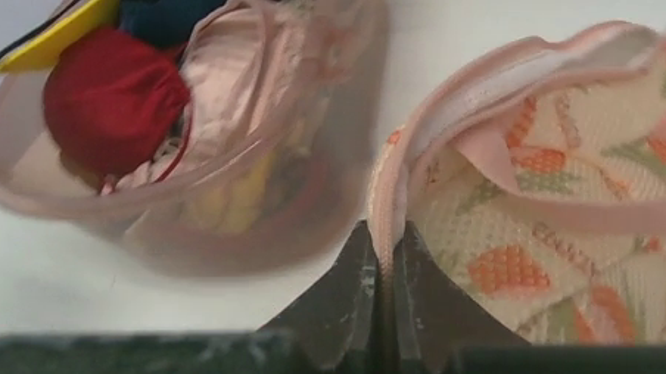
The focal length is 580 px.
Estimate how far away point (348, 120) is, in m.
0.514
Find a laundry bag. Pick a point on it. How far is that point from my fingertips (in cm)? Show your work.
Where the fingertips would meet: at (386, 234), depth ≈ 14.9 cm
Laundry bag: at (296, 189), depth ≈ 45.4 cm
Ahead = object depth - fingertip depth = 45.4 - 14.9 = 30.5 cm
Right of the fingertips ≈ -7.4 cm
Down from the fingertips ≈ 0.0 cm
Straight-line distance = √(ahead² + right² + down²) = √(30.5² + (-7.4)² + 0.0²) = 31.4 cm
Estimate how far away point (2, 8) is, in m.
0.776
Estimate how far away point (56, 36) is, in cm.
45.6
